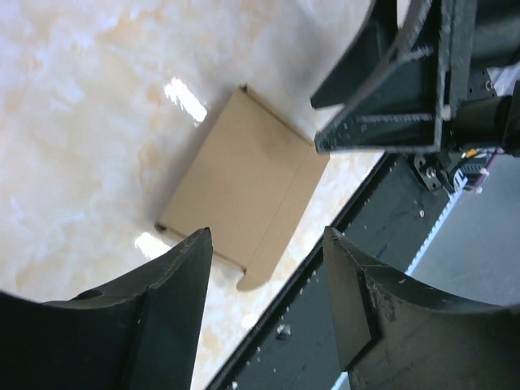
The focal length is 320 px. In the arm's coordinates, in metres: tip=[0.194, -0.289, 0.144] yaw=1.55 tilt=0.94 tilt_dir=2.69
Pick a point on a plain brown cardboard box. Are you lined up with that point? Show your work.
Plain brown cardboard box: at (252, 179)
Spot straight below the gripper: (199, 215)
Offset right in the picture: about 0.044 m
Offset up in the picture: about 0.028 m
Picture right, in the arm's axes = (cos(yaw), sin(yaw)) = (cos(1.55), sin(1.55)) = (0.021, 1.000)
Picture up, in the arm's axes = (-sin(yaw), cos(yaw)) = (-1.000, 0.021)
Move = offset right * picture right + offset up * picture up = 0.044 * (0.021, 1.000) + 0.028 * (-1.000, 0.021) = (-0.027, 0.045) m
Target = tip + move = (0.194, -0.289) + (-0.027, 0.045) = (0.167, -0.244) m
Length of the move = sqrt((-0.027)^2 + 0.045^2) = 0.052 m
Lined up (within 0.02 m)? 0.052 >= 0.02, so no
